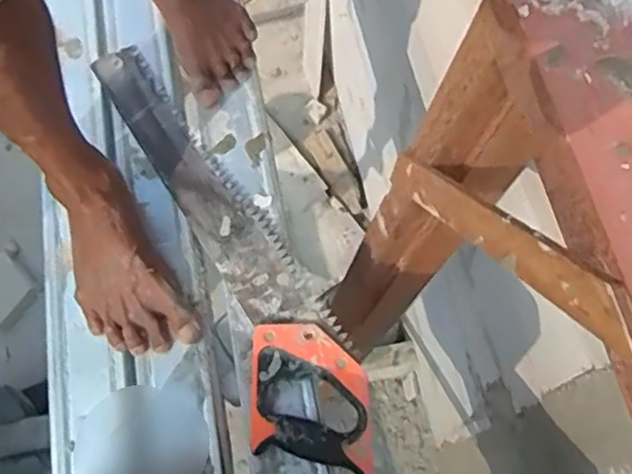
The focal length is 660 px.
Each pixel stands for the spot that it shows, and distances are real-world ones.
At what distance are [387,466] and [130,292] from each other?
6.186 ft

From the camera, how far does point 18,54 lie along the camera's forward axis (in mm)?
477

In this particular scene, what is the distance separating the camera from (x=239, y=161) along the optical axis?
0.754 meters

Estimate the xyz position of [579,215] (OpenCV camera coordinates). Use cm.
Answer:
(15.2, -1.2, 38.1)

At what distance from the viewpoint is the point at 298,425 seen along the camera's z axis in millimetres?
609

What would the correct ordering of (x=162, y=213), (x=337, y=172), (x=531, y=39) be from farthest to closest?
(x=337, y=172) > (x=162, y=213) > (x=531, y=39)

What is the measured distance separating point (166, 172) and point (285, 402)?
29.1cm

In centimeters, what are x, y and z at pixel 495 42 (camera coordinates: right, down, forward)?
(12.1, -13.0, 44.8)

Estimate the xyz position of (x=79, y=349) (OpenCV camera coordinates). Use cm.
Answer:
(-24.3, 11.6, 68.5)

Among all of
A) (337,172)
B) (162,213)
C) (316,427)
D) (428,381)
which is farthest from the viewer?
(337,172)

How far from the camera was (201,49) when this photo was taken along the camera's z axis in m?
0.787

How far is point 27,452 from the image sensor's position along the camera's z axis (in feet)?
7.647

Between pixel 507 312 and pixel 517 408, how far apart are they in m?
0.158

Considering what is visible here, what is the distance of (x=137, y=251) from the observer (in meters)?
0.671

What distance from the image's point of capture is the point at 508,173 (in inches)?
24.44

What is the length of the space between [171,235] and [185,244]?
0.020 meters

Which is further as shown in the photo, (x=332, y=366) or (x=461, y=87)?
(x=332, y=366)

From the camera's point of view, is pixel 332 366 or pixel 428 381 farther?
pixel 428 381

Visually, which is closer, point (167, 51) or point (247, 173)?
point (247, 173)

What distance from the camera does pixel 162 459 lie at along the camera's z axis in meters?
0.635

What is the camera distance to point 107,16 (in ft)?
2.818

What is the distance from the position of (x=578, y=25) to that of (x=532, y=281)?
0.166m

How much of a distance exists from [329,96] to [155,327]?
2364mm
